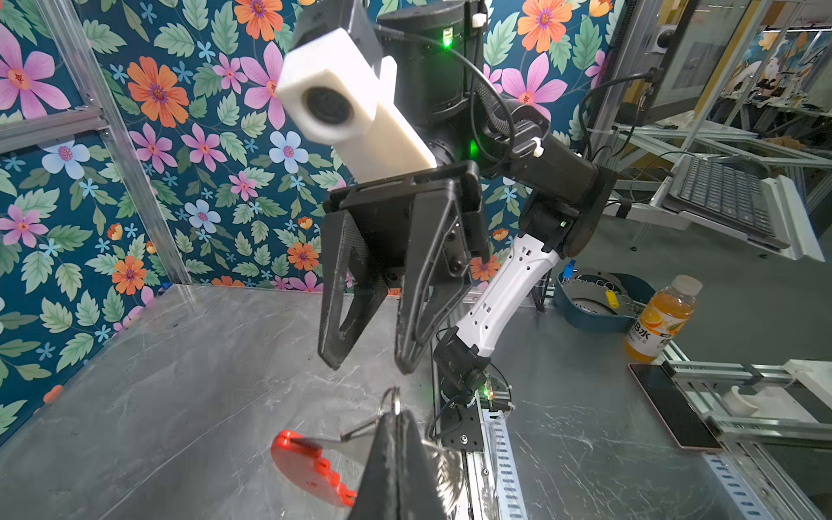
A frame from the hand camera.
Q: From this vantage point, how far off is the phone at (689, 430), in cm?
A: 54 cm
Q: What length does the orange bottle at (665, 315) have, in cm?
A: 20 cm
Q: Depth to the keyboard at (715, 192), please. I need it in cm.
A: 48 cm
